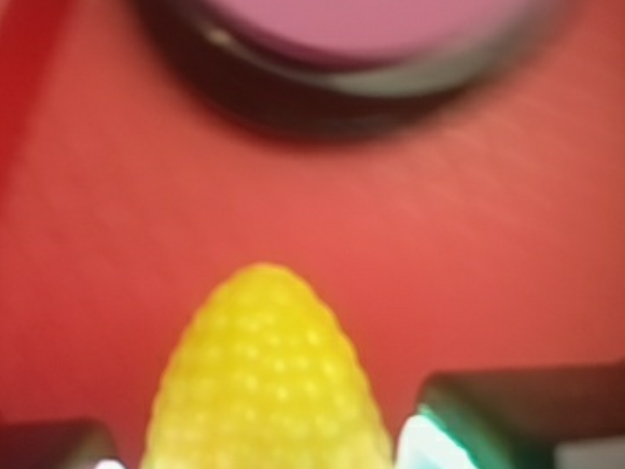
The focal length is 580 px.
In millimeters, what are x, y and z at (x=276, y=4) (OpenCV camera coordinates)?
(-5, -33, 82)

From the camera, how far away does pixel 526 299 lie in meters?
0.12

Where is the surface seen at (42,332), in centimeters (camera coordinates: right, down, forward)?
(-5.5, 2.0, 11.2)

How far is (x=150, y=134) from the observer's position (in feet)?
0.37

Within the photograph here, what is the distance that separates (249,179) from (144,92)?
0.03 meters

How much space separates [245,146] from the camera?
4.47 inches

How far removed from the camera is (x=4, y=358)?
0.11 metres

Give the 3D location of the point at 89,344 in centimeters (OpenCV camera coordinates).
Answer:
(-4.5, 2.2, 11.2)

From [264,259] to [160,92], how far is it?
3.9 cm

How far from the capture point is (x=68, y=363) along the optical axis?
0.11 m

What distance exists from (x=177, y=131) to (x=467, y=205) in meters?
0.06

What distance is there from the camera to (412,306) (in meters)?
0.12

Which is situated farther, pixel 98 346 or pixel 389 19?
pixel 98 346

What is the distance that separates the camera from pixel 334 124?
0.375 feet

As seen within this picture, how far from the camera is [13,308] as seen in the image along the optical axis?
0.364ft

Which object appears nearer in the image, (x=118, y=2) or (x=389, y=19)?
(x=389, y=19)

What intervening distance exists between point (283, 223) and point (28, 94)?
0.06m

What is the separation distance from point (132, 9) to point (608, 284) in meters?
0.11

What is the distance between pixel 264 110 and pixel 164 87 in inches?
0.81

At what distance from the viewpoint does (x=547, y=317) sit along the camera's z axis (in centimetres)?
12.1
